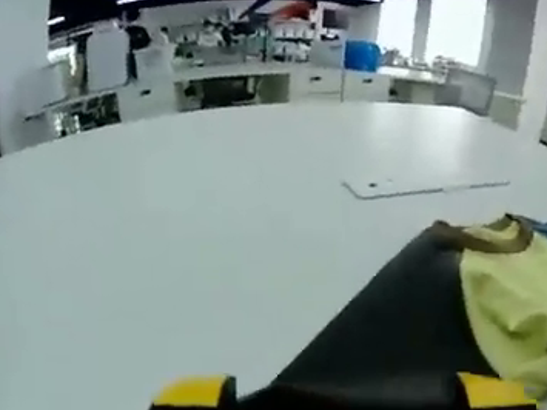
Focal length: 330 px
(1) Of the two, the point at (x=461, y=247) and the point at (x=432, y=327), which is closest to the camera? Answer in a sentence.
Solution: For the point at (x=461, y=247) versus the point at (x=432, y=327), closer to the camera is the point at (x=432, y=327).
(2) Looking from the camera, how much further away is the point at (x=543, y=23) than the point at (x=399, y=125)? Answer in a sentence.
Solution: Depth-wise, the point at (x=543, y=23) exceeds the point at (x=399, y=125) by 74.3 inches.
(3) Could you estimate how far the point at (x=441, y=349) is from the camera? Answer in a sentence.
Solution: The distance from the camera to the point at (x=441, y=349) is 6.9 inches.
